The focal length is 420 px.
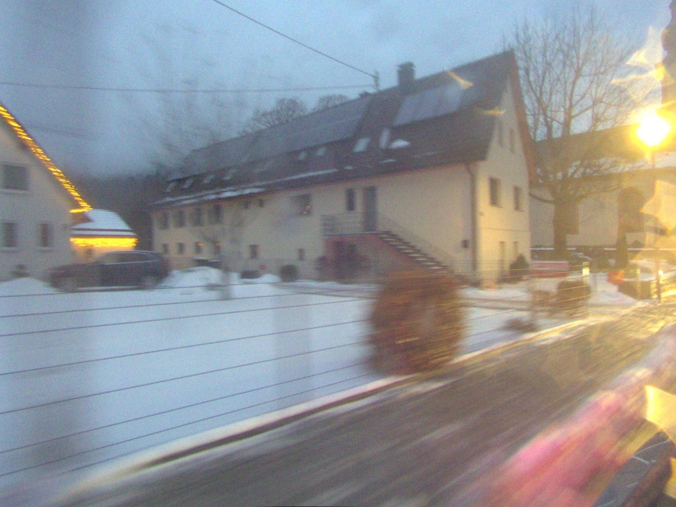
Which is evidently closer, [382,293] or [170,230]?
[382,293]

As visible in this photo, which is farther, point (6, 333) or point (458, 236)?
point (458, 236)

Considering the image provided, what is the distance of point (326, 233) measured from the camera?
20183 mm

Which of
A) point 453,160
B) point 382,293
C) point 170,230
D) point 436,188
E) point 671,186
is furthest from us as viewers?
point 671,186

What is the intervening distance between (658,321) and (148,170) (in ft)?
37.3

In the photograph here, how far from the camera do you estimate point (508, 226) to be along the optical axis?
19711mm

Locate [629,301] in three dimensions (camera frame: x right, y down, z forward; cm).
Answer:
(756, 119, 1152)

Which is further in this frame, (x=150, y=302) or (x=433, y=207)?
(x=433, y=207)

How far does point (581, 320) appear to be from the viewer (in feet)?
27.0

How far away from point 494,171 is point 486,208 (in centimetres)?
198

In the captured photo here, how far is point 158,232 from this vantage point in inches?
1254

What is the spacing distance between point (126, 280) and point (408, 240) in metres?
12.0

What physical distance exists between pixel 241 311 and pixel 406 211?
1191 centimetres

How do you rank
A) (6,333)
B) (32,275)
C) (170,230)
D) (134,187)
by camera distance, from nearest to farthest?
(6,333), (134,187), (32,275), (170,230)

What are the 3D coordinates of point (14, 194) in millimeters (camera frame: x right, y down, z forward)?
(-15325, -2692, 18807)

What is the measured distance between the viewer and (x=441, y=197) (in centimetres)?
1789

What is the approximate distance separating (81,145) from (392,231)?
17388 millimetres

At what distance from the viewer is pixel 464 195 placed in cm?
1727

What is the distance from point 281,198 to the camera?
23.6m

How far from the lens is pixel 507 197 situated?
1953 cm

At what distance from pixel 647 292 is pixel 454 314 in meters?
7.74

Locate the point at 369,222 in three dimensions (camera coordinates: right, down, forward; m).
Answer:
(1.48, -1.46, 20.47)

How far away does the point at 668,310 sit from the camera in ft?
33.2
